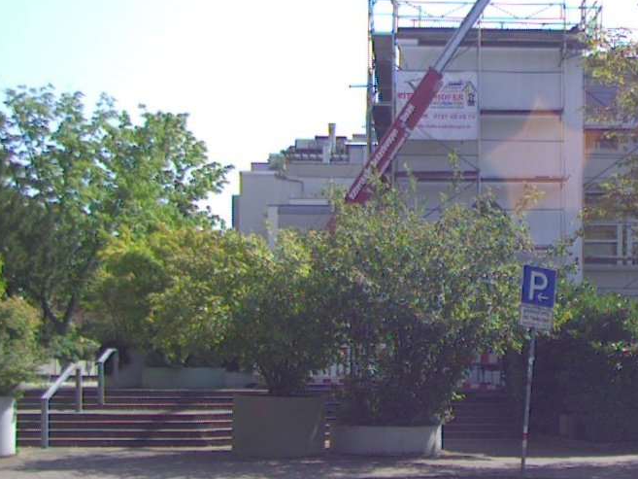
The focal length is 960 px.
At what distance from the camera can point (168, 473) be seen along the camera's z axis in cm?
1351

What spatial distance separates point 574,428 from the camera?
19983 millimetres

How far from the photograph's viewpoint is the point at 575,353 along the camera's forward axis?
1838 centimetres

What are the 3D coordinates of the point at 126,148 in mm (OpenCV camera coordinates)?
(-8310, -3724, 44700)

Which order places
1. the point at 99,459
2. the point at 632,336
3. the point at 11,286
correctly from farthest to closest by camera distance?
the point at 11,286 > the point at 632,336 > the point at 99,459

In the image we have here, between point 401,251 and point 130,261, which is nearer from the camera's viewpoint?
point 401,251

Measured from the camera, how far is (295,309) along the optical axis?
1609 centimetres

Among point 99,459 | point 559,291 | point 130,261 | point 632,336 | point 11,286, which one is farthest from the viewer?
point 11,286

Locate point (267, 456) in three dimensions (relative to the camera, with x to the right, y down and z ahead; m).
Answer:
(-0.85, 3.46, 15.88)

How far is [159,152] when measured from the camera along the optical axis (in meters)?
51.4

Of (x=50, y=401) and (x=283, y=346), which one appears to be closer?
(x=283, y=346)

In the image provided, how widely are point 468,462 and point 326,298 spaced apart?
11.6ft

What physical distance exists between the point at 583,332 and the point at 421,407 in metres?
3.89

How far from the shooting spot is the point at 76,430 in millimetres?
18921

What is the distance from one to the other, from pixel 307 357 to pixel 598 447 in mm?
6127

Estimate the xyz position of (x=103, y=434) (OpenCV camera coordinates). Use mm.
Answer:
(-4094, 3620, 18808)

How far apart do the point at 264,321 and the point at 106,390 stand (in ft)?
25.1

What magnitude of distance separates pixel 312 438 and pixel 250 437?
1.06 metres

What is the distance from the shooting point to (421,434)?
55.5ft

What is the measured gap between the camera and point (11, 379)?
54.5 ft

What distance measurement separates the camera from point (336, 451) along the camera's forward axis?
16.7m

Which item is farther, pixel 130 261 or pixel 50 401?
pixel 130 261

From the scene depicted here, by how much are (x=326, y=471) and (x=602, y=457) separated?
5253 millimetres
